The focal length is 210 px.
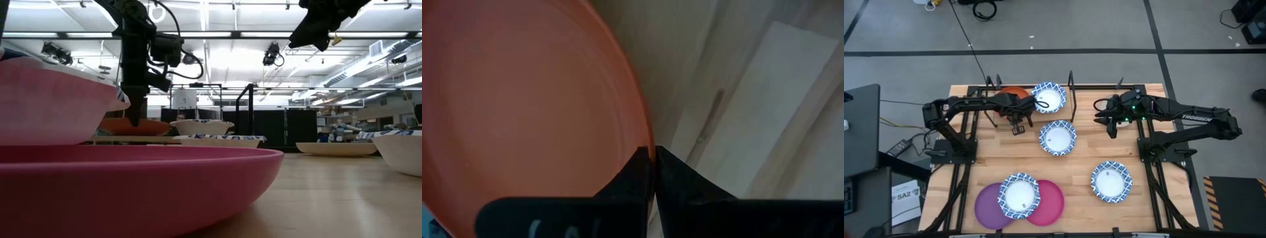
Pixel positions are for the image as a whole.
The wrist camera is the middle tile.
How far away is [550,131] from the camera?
146 millimetres

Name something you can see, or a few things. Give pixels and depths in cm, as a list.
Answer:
- orange plate [521,99]: 14.6 cm

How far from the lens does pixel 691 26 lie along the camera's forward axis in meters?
0.147

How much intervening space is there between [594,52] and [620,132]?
4.6cm

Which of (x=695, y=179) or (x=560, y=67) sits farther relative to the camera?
(x=560, y=67)

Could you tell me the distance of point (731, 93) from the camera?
153 millimetres

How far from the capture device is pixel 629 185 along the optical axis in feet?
0.216

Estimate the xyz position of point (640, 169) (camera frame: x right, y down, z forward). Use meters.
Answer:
(0.002, 0.018, 0.078)

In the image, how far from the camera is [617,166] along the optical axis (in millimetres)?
131

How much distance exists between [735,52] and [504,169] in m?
0.192

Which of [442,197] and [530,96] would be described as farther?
[442,197]

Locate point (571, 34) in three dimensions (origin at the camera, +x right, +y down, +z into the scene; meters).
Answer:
(-0.034, -0.047, 0.116)

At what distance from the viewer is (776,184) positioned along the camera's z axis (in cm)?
16.4

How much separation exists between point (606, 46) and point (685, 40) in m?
0.070

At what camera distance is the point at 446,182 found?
0.547 ft

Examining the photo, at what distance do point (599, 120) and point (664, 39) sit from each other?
0.250 feet

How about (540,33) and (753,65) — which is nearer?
(540,33)

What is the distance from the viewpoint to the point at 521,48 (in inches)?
5.21
